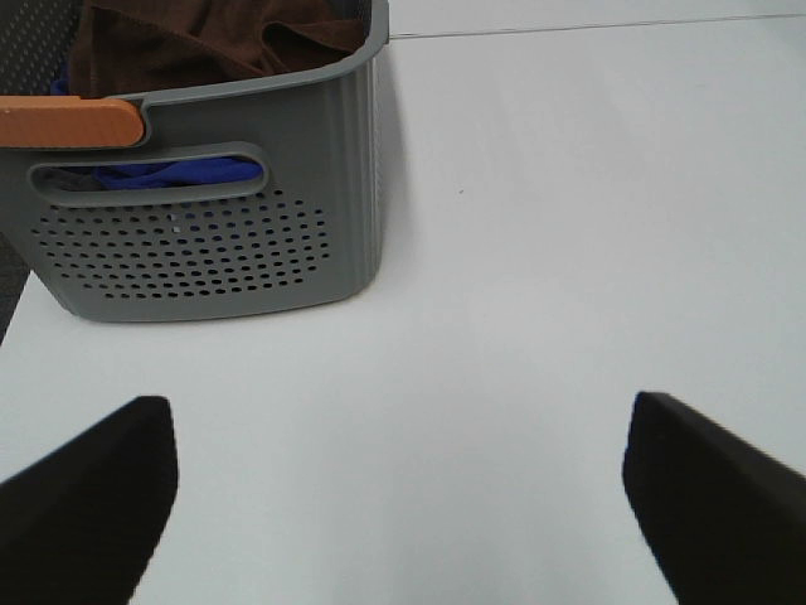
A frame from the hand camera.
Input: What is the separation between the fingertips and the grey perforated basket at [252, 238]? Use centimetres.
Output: ~27.4 cm
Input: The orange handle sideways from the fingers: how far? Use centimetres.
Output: 15.0 cm to the left
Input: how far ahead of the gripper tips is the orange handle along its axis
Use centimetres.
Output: ~19.5 cm
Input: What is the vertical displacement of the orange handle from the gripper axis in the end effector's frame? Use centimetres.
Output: 3.6 cm up
